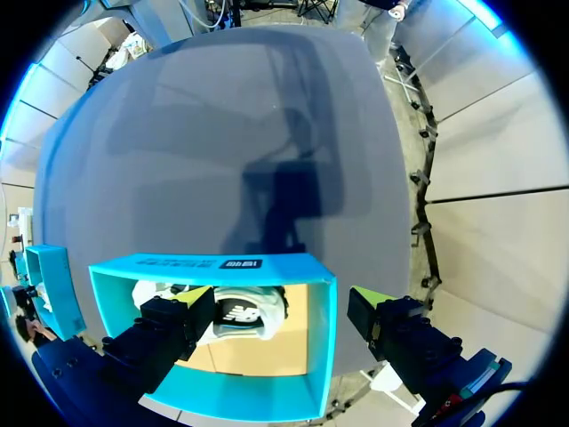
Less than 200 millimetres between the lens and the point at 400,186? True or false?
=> false
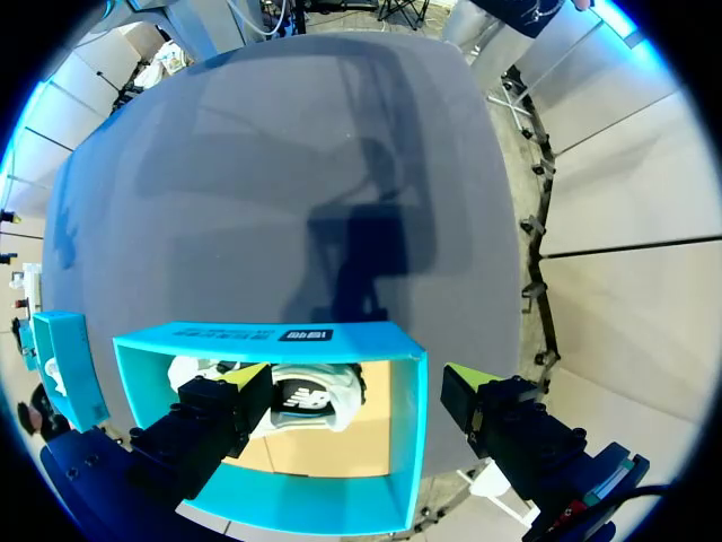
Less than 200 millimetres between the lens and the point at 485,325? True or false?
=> false
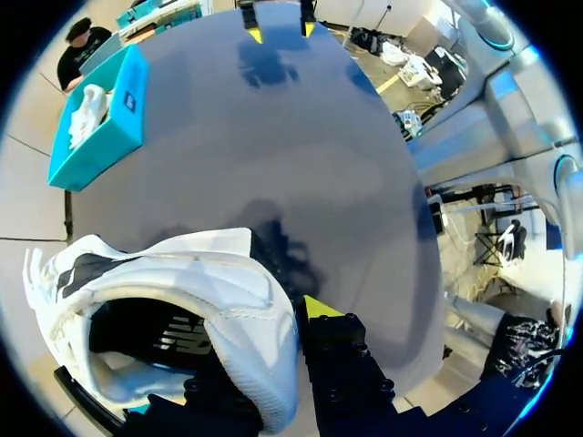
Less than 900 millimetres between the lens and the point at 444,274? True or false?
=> false
